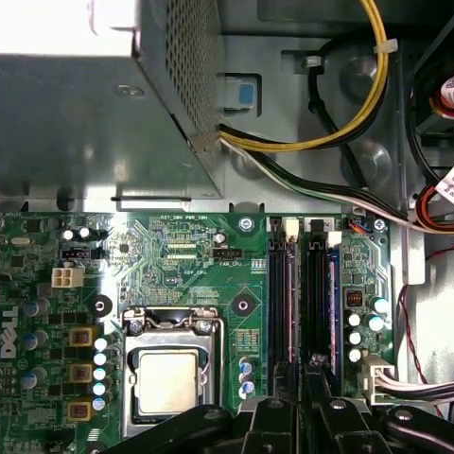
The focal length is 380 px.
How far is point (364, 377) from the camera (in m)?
0.182
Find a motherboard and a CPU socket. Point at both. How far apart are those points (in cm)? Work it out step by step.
Motherboard: at (121, 321), depth ≈ 19.2 cm
CPU socket: at (174, 368), depth ≈ 19.0 cm
Gap in the image plane ≈ 3.6 cm
Depth gap = 19.2 - 19.0 = 0.2 cm
Distance = sqrt(gap in the image plane^2 + depth gap^2) = sqrt(3.6^2 + 0.2^2) = 3.6 cm
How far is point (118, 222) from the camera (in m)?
0.200
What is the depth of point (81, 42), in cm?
6.3
